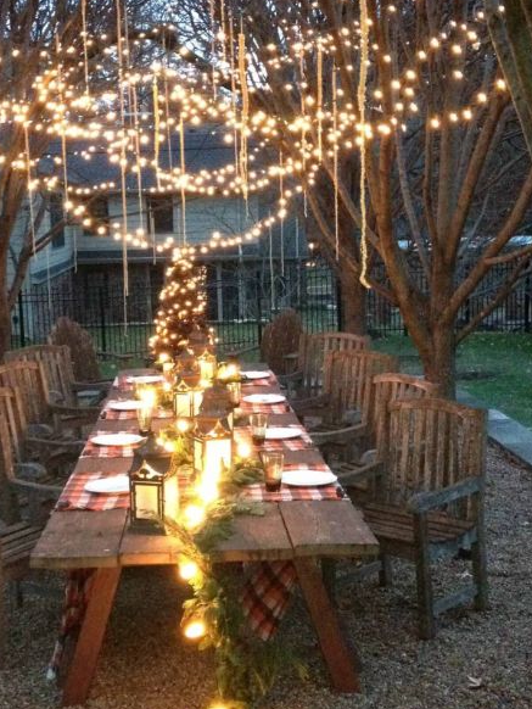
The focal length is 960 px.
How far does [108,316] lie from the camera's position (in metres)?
23.4

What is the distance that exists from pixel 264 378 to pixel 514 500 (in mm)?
2538

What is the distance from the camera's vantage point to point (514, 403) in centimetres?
1217

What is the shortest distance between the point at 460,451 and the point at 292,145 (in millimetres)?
4340

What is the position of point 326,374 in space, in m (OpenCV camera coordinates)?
(0.52, 0.17, 8.32)

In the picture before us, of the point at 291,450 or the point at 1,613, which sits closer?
the point at 1,613

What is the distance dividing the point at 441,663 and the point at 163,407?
3.06 m

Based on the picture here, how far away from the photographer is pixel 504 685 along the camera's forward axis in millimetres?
4290

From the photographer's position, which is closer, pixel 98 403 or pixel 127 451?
pixel 127 451

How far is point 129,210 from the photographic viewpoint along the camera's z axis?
2401cm

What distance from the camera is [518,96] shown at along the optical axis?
3.11 metres

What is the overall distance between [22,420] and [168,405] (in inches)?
42.3

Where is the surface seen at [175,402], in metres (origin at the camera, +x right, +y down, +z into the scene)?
(-0.57, 0.30, 6.01)

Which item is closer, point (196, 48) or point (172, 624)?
point (172, 624)

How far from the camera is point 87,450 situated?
18.7 ft

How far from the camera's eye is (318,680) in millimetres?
4358

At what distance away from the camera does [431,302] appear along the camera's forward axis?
23.9 feet

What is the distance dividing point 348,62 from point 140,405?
2.96 metres

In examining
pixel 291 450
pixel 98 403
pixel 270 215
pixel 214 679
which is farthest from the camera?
pixel 270 215

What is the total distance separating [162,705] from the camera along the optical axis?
13.7 feet

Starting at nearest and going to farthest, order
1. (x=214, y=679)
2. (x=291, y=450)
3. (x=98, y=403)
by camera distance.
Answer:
(x=214, y=679) < (x=291, y=450) < (x=98, y=403)

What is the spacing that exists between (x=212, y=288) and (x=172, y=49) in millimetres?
15096

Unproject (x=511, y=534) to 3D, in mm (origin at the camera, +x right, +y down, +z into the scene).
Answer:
(1692, 1237, 6664)
